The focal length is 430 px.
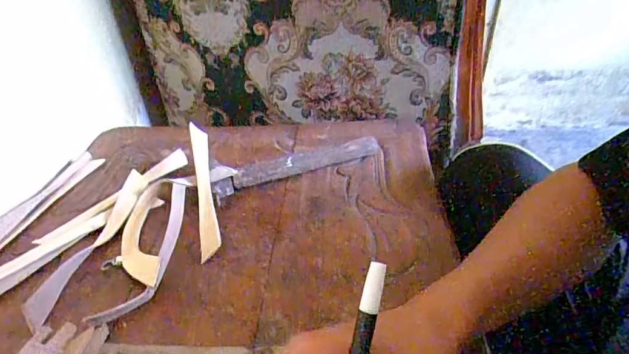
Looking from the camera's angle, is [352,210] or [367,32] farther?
[367,32]

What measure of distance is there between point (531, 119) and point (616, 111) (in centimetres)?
27.0

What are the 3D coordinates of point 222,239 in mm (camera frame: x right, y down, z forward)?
(-89, 60, 412)

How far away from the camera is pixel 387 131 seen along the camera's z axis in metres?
0.575

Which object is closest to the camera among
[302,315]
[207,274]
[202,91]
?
[302,315]

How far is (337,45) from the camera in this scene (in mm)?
566

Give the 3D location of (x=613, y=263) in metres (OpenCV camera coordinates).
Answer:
(0.270, 0.078, 0.385)

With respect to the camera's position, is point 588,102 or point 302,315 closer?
point 302,315

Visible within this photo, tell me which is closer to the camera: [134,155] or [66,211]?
[66,211]

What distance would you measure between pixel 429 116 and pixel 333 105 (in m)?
0.137

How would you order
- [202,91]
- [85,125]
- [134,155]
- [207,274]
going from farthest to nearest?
[85,125] > [202,91] > [134,155] > [207,274]

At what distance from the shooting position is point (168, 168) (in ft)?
1.700

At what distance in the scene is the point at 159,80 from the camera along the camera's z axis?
696 millimetres

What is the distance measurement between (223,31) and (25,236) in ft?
1.132

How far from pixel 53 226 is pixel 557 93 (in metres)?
1.442

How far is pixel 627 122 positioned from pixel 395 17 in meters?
1.255

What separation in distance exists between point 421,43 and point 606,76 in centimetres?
113.7

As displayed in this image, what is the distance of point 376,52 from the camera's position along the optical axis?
568mm

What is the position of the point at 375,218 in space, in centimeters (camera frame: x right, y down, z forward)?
(6.2, 4.2, 43.4)

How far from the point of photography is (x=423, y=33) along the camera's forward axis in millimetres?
546

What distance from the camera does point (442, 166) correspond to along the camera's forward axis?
61.8 centimetres

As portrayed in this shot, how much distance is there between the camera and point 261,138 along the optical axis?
570mm

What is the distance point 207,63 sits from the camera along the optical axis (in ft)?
2.025
